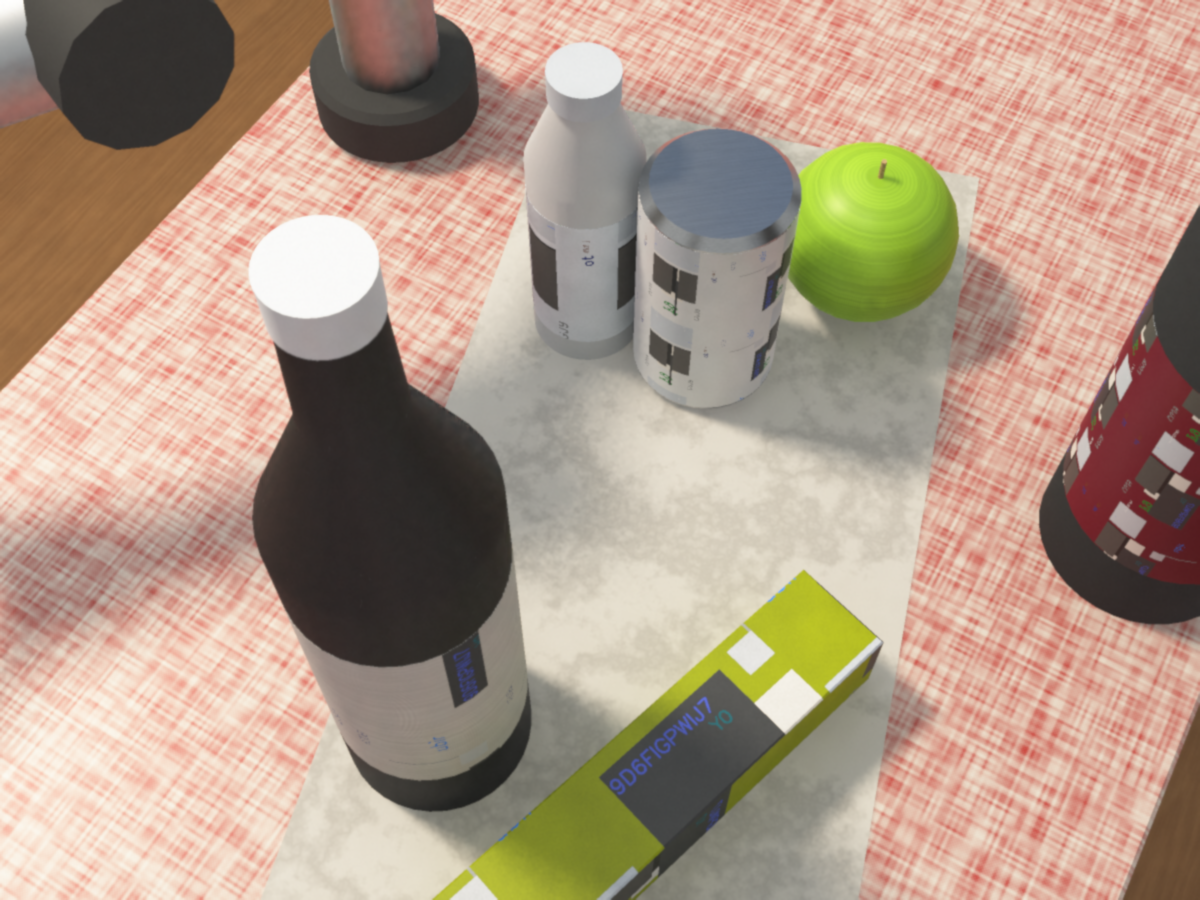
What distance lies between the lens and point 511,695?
524 mm

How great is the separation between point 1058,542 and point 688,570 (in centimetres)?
15.8

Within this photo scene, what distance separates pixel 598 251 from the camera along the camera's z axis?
0.616m

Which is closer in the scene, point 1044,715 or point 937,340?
point 1044,715

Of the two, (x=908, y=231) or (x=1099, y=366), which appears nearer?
(x=908, y=231)

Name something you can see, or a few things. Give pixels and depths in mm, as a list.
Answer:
- bottle (583,205): 590 mm

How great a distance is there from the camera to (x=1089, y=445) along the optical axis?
0.574 m

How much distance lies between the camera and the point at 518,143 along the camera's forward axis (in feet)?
2.482

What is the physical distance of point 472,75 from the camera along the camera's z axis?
739mm

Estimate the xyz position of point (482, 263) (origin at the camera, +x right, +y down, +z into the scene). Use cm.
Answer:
(-5.8, -9.2, 71.6)

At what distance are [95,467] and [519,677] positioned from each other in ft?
0.817

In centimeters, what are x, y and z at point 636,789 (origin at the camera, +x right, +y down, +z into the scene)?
(1.4, 12.6, 53.9)

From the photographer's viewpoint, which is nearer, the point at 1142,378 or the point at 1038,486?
the point at 1142,378

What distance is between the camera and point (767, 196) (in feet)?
1.898

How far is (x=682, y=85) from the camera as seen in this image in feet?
2.551

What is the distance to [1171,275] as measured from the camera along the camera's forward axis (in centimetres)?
49.4

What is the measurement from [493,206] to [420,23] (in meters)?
0.095

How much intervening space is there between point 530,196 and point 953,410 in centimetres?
22.2
